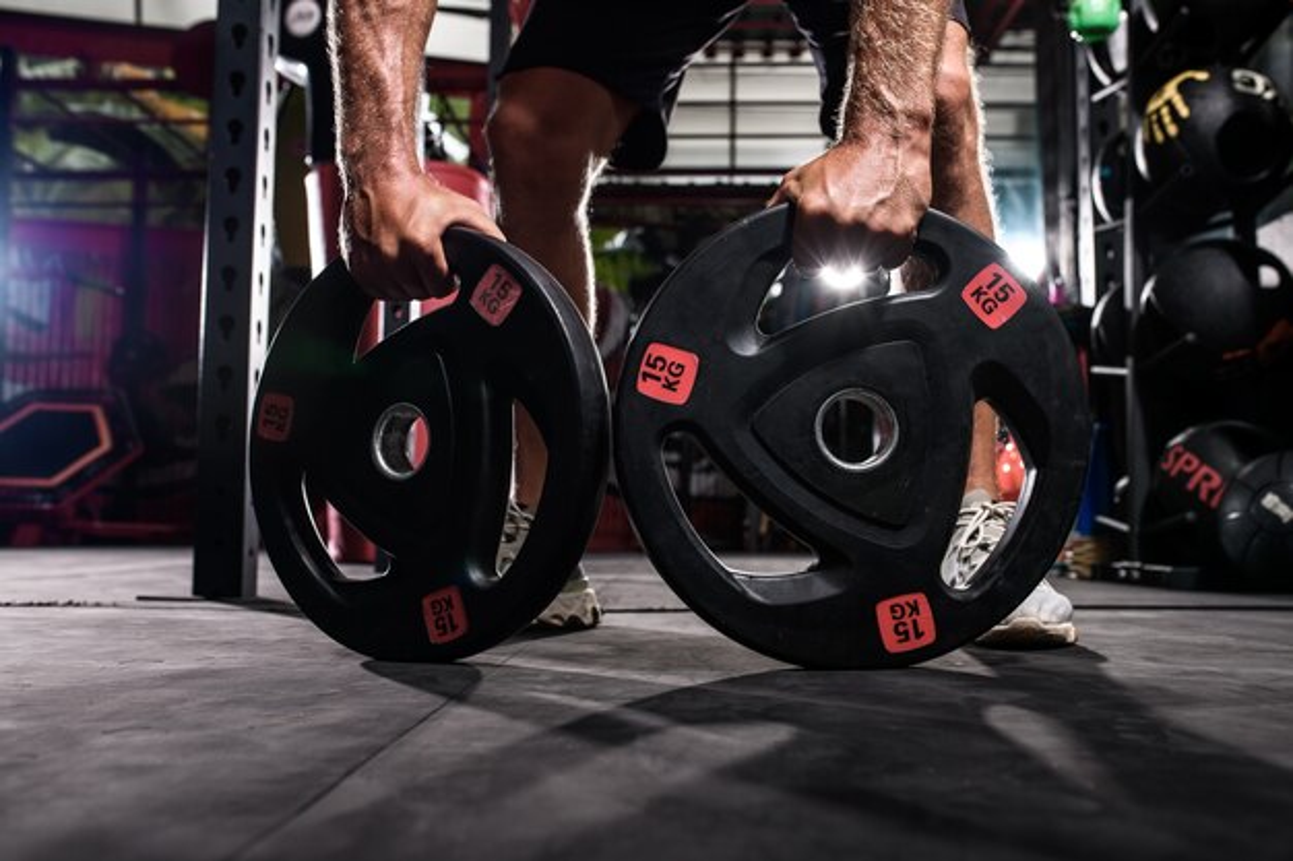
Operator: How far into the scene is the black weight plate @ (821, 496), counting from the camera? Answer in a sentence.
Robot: The distance from the camera to the black weight plate @ (821, 496) is 1.27 metres.
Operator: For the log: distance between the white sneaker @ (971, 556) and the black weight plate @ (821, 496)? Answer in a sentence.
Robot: The black weight plate @ (821, 496) lies at a distance from the white sneaker @ (971, 556) of about 0.24 metres.
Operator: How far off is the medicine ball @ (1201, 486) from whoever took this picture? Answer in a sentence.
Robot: Measured from the camera, the medicine ball @ (1201, 486) is 2.72 metres away.
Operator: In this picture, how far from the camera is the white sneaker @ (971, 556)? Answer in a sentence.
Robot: The camera is separated from the white sneaker @ (971, 556) by 1.44 metres.
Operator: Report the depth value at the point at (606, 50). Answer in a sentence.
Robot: Along the camera's viewing axis, the point at (606, 50) is 1.64 metres out.
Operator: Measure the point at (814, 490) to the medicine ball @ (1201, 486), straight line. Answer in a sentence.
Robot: A string stretched from the point at (814, 490) to the medicine ball @ (1201, 486) would measure 1.67 metres.
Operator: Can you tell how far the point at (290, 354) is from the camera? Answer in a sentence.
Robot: The picture puts the point at (290, 354) at a depth of 1.37 metres.
